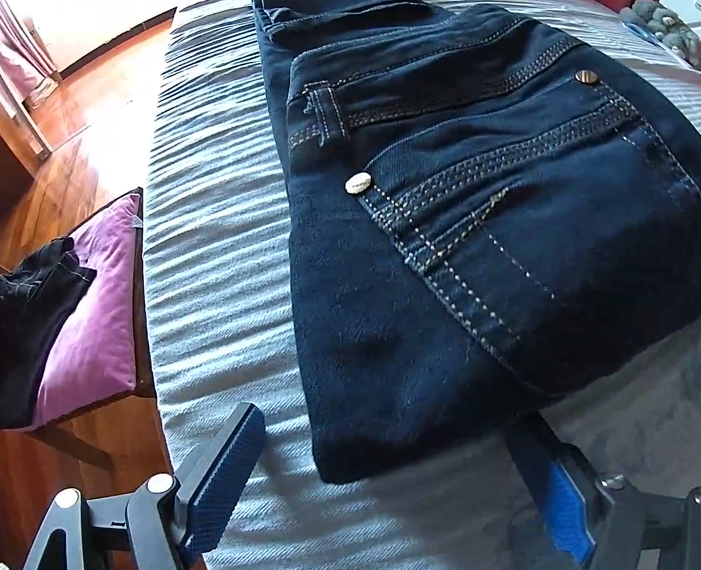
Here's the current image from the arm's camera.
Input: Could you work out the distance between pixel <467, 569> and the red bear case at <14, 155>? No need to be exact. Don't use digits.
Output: Not visible
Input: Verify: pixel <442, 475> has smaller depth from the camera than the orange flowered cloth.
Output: Orange flowered cloth not found
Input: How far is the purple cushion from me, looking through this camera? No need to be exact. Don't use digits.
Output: Five hundred eight millimetres
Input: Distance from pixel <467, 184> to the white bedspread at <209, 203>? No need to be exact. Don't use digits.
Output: One hundred fourteen millimetres
